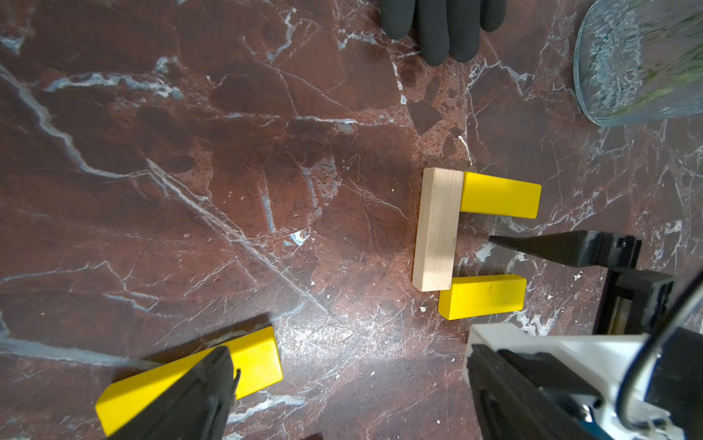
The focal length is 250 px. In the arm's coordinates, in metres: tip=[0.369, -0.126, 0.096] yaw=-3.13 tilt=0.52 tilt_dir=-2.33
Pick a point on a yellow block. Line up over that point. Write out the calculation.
Yellow block: at (491, 294)
Going straight down, the gripper lands at: (306, 283)
Gap right in the image ≈ 0.163 m
Gap up in the image ≈ -0.026 m
Image right, in the arm's axes = (cos(yaw), sin(yaw)) = (cos(-3.13), sin(-3.13)) = (-1.000, -0.012)
Image up, in the arm's axes = (-sin(yaw), cos(yaw)) = (0.012, -1.000)
Move = gap right × image right + gap up × image up = 0.163 × (-1.000, -0.012) + (-0.026) × (0.012, -1.000) = (-0.163, 0.024) m
Goal = tip + move = (0.369, -0.126) + (-0.163, 0.024) = (0.206, -0.102) m
Distance to move = √((-0.163)² + 0.024²) = 0.165 m
Lined up before the move (within 0.02 m)? 0.165 ≥ 0.02, so no
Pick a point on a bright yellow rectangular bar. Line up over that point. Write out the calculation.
Bright yellow rectangular bar: at (496, 196)
Going straight down, the gripper lands at: (306, 283)
Gap right in the image ≈ 0.158 m
Gap up in the image ≈ 0.055 m
Image right, in the arm's axes = (cos(yaw), sin(yaw)) = (cos(-3.13), sin(-3.13)) = (-1.000, -0.012)
Image up, in the arm's axes = (-sin(yaw), cos(yaw)) = (0.012, -1.000)
Move = gap right × image right + gap up × image up = 0.158 × (-1.000, -0.012) + 0.055 × (0.012, -1.000) = (-0.157, -0.057) m
Goal = tip + move = (0.369, -0.126) + (-0.157, -0.057) = (0.212, -0.183) m
Distance to move = √((-0.157)² + (-0.057)²) = 0.167 m
Lined up before the move (within 0.02 m)? 0.167 ≥ 0.02, so no
